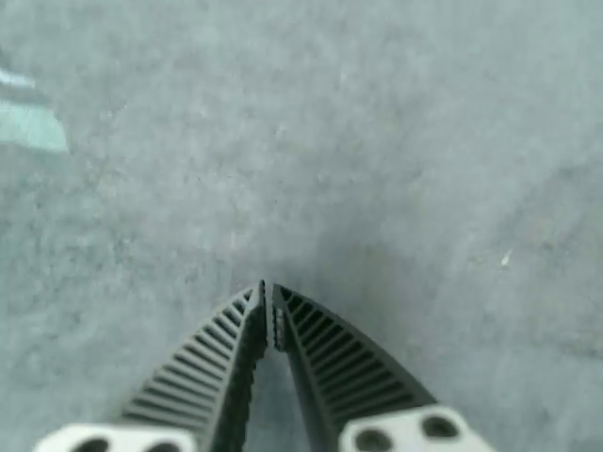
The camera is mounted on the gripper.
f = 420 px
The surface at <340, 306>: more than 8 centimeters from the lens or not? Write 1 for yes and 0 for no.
1

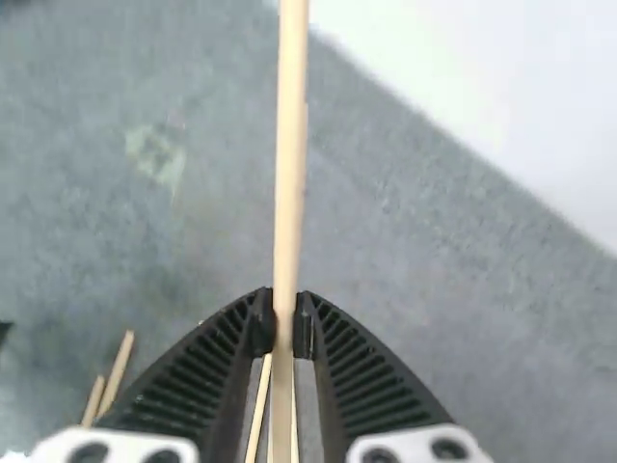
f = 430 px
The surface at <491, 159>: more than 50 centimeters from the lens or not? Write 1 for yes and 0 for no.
0

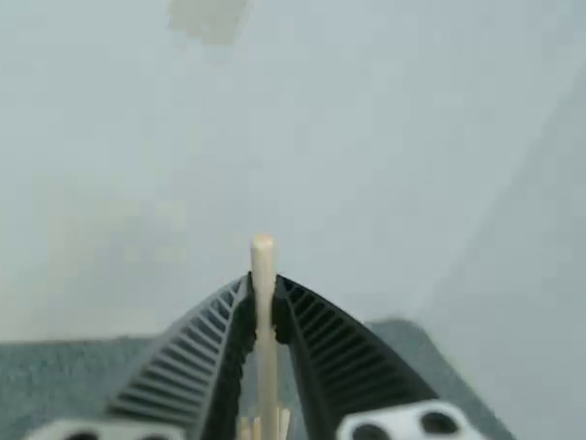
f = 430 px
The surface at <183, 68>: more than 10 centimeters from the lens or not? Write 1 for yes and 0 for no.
1

